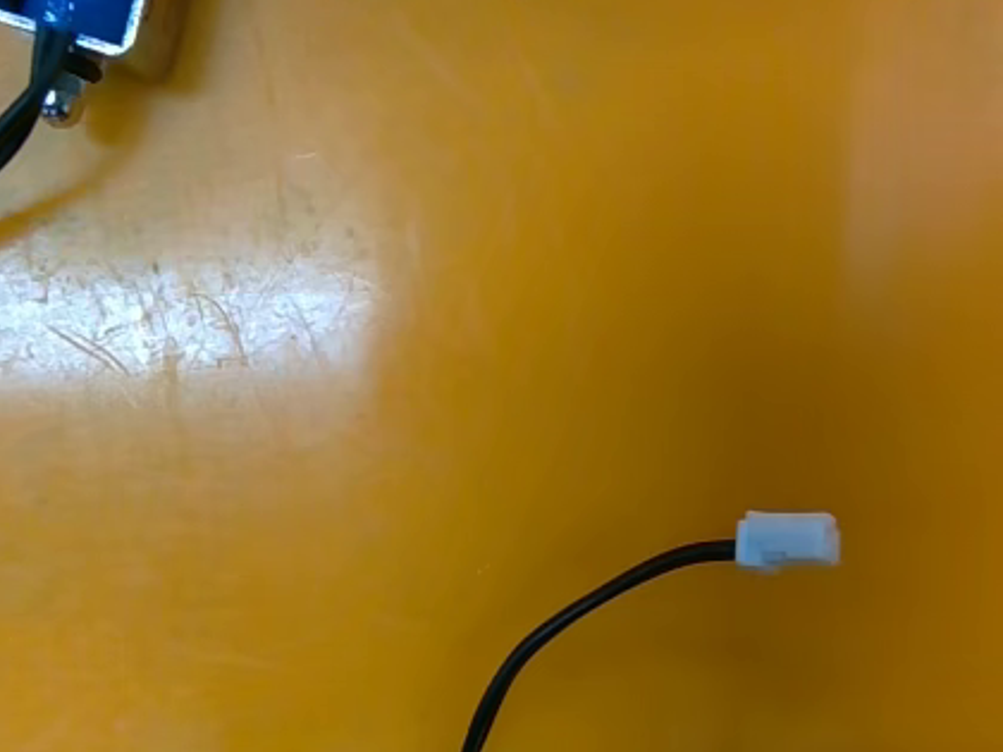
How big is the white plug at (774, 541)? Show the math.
Real size ≈ 1.2 cm
Edges: (734, 541), (839, 541)
Size in the image = 839 - 734 = 105 px
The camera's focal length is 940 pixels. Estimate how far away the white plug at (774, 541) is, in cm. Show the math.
Depth = focal length × real size / size in the image = 940 × 1.2 / 105 = 10.7 cm
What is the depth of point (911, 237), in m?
0.10
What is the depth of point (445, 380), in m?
0.11
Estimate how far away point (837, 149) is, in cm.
10.4
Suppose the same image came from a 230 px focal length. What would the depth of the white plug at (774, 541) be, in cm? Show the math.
Depth = focal length × real size / size in the image = 230 × 1.2 / 105 = 2.6 cm
